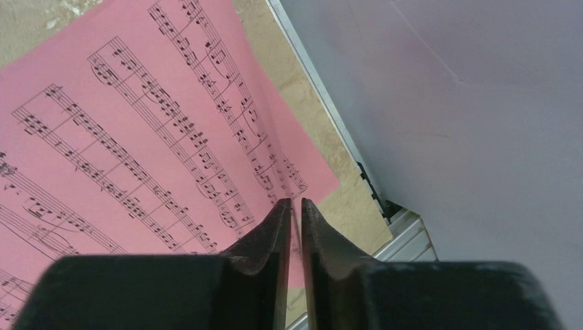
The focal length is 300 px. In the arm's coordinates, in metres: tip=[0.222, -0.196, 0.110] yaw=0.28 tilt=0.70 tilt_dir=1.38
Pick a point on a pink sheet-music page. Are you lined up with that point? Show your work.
Pink sheet-music page: at (157, 147)
Where the gripper would land if lowered vertically: (248, 177)
Error right in the image: about -0.066 m
Error up in the image: about 0.028 m
Image right, in the arm's axes = (cos(yaw), sin(yaw)) = (cos(0.28), sin(0.28)) = (0.961, 0.276)
Image up, in the arm's axes = (-sin(yaw), cos(yaw)) = (-0.276, 0.961)
Move = error right * image right + error up * image up = -0.066 * (0.961, 0.276) + 0.028 * (-0.276, 0.961) = (-0.071, 0.009) m
Target = tip + move = (0.222, -0.196) + (-0.071, 0.009) = (0.151, -0.187) m
Distance to move = sqrt((-0.071)^2 + 0.009^2) = 0.072 m
Lined up (within 0.02 m)? 0.072 >= 0.02, so no
